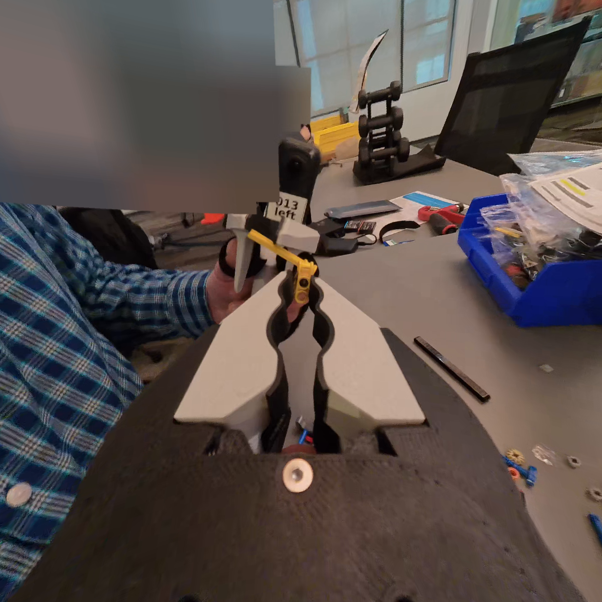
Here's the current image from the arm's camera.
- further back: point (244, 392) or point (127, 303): point (127, 303)
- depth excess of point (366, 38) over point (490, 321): 3.36 metres
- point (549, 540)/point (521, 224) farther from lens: point (521, 224)
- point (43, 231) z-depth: 0.26 metres
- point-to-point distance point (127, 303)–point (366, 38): 5.26 metres
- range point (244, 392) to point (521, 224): 0.42 metres
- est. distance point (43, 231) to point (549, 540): 0.51 metres
